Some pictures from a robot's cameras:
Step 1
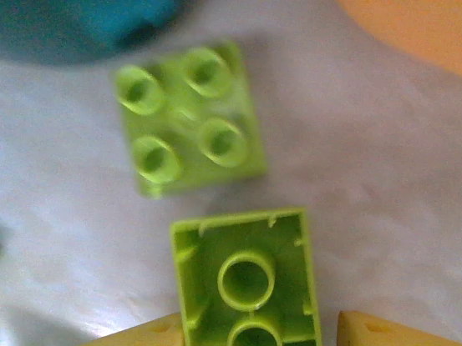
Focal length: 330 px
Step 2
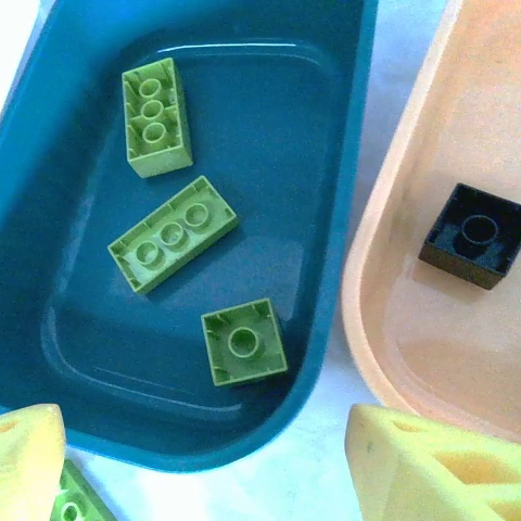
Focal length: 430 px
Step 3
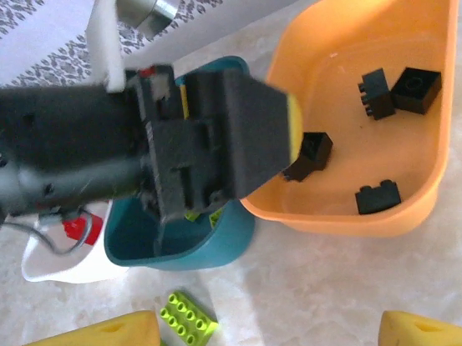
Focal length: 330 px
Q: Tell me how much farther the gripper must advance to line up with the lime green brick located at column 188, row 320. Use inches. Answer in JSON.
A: {"estimate_in": 6.4}
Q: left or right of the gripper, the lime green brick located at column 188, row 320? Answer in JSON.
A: {"estimate": "left"}
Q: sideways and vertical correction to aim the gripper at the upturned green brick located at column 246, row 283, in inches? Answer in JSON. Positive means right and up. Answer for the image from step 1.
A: {"right_in": -0.2, "up_in": 0.7}
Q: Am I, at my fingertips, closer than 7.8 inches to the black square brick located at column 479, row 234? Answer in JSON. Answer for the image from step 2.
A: {"estimate": true}
